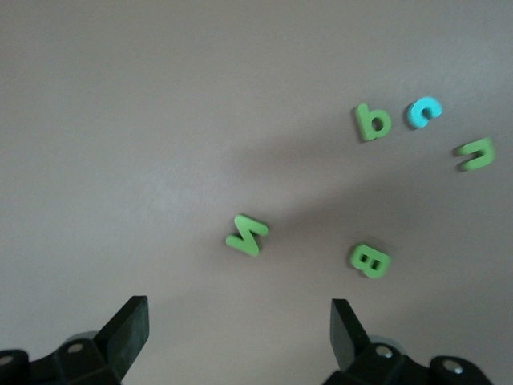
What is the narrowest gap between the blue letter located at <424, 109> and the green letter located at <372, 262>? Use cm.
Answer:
11.9 centimetres
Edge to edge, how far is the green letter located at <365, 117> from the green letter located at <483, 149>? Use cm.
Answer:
6.8 centimetres
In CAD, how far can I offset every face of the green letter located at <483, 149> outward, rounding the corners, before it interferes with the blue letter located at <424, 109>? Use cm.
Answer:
3.7 centimetres
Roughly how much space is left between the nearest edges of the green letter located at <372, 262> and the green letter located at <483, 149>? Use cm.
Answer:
10.8 centimetres
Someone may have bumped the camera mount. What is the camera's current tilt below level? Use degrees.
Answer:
85 degrees
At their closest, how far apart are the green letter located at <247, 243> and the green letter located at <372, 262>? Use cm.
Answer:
8.3 centimetres
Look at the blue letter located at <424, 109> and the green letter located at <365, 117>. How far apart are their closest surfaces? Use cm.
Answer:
1.6 centimetres
